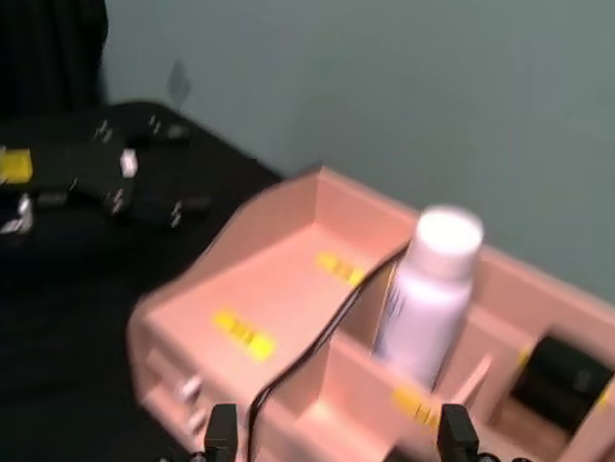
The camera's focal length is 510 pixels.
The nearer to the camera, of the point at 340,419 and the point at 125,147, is the point at 340,419.
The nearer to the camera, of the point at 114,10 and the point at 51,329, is the point at 51,329.
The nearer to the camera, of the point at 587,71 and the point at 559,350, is the point at 559,350.
